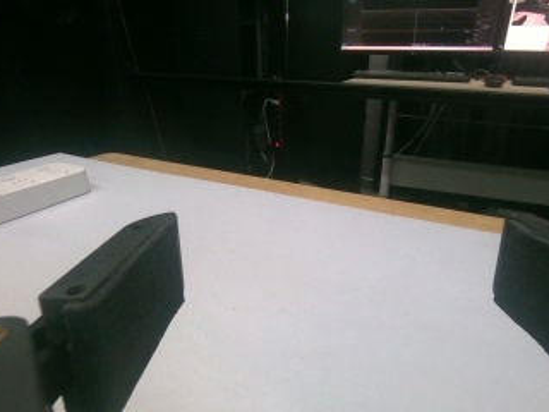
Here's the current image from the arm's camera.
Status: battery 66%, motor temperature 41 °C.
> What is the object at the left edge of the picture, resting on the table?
It looks like a white power strip.
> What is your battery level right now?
My battery is at 66%.
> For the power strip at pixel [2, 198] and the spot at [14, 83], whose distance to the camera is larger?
the spot at [14, 83]
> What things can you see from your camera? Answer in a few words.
Gripper fingers, white tabletop, power strip, keyboard, mouse, monitors.
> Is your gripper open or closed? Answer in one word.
Open
